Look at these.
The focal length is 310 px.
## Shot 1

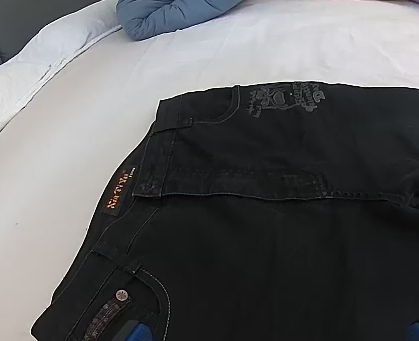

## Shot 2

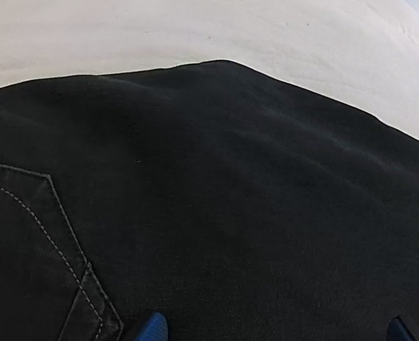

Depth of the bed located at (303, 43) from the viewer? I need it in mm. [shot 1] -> 639
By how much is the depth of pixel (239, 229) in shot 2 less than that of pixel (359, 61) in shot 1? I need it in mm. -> 403
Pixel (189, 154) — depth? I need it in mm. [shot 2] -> 145
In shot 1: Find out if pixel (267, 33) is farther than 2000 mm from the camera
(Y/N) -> N
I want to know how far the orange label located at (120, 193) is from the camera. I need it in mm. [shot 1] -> 320
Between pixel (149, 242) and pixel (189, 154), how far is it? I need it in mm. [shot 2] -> 45
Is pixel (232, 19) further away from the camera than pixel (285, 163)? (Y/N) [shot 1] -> Y
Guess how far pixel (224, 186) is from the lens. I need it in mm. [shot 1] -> 290
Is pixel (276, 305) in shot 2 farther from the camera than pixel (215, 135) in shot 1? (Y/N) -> N
